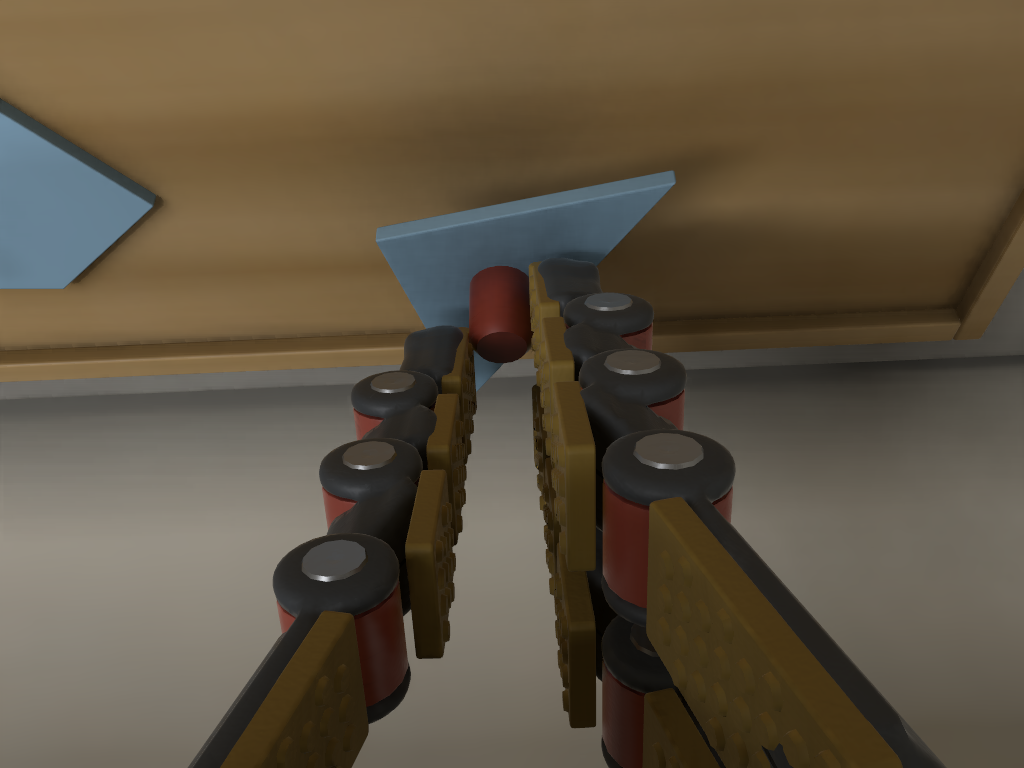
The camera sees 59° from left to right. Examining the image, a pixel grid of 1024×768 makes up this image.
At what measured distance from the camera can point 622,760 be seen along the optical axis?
0.114 m

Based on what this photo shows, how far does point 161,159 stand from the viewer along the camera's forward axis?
0.201 m

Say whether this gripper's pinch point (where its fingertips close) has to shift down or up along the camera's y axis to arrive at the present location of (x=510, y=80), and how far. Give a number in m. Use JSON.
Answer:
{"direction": "up", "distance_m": 0.067}

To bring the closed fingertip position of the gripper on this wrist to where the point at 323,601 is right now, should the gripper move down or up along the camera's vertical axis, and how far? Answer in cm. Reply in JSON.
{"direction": "down", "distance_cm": 2.1}

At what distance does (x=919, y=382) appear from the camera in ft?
0.945

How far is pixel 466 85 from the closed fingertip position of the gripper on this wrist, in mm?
69

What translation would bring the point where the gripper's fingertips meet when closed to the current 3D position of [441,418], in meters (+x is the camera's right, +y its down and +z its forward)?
(-0.010, 0.002, -0.025)

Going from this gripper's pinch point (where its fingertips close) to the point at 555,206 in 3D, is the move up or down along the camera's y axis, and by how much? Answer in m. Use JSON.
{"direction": "up", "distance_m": 0.037}

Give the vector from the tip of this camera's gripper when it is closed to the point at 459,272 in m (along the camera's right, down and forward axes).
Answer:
(-0.009, -0.027, 0.015)

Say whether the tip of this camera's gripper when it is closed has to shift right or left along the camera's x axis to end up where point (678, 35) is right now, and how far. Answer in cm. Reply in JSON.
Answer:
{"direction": "right", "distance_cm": 3.5}

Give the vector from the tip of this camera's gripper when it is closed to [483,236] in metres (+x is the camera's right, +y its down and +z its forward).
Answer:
(-0.004, -0.033, 0.007)

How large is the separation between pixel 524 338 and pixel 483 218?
0.96 inches

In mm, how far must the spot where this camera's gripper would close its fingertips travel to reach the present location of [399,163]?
68

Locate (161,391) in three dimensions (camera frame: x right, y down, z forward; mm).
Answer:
(-111, 2, 287)

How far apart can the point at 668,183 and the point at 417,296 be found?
5.7cm

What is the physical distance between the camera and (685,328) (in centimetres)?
24.9

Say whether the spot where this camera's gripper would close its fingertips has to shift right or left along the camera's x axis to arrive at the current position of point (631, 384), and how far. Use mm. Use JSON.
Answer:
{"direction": "right", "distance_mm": 18}

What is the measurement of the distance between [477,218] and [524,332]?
0.078 feet

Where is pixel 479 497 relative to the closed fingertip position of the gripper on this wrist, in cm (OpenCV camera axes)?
(-0.8, 3.0, 10.0)

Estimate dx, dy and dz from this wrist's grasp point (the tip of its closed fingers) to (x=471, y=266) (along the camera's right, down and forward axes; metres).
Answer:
(-0.007, -0.028, 0.014)
